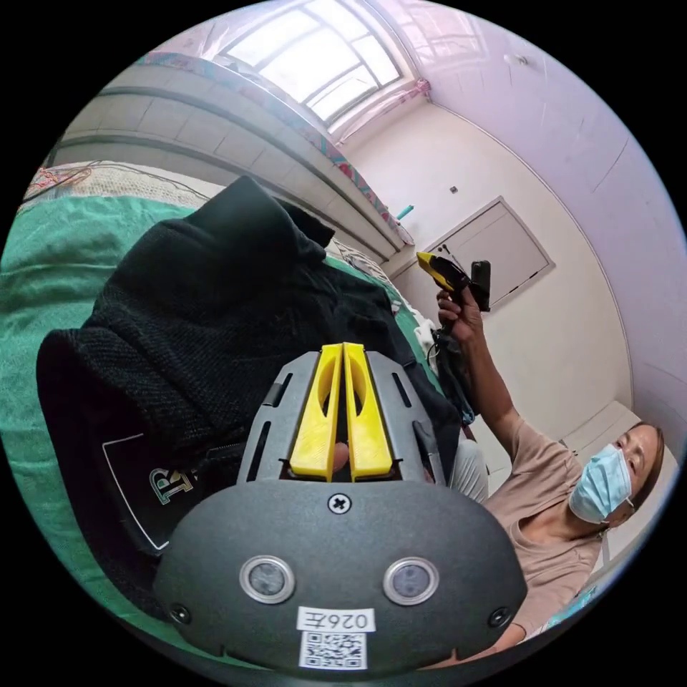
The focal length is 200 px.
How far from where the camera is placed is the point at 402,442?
69mm

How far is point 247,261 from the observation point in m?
0.23

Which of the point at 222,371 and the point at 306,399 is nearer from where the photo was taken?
the point at 306,399

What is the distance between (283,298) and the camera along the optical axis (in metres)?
0.29

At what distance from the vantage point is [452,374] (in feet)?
2.58

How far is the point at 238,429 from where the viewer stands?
14.3 centimetres

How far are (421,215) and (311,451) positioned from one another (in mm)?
2960

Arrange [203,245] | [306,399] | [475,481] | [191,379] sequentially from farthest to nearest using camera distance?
[475,481] → [203,245] → [191,379] → [306,399]

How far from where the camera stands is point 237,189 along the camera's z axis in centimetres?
19.1

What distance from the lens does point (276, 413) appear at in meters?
0.08

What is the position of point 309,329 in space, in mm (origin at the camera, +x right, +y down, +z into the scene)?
(-58, -33, 309)

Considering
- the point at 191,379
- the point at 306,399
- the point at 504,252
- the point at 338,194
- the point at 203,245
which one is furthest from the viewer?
the point at 504,252

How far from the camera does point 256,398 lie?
178 mm

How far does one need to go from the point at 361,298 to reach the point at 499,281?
7.530 feet

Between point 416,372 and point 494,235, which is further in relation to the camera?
point 494,235

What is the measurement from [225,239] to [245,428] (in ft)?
0.72

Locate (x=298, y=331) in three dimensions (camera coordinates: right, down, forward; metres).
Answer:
(-0.071, -0.028, 0.287)

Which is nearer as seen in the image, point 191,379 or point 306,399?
point 306,399

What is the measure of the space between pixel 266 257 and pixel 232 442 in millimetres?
241

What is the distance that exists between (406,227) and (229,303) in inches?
109.78

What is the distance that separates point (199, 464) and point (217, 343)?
114 mm

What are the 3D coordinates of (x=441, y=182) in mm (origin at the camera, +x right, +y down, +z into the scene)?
(1267, -2261, 1961)

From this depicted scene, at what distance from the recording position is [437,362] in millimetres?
826
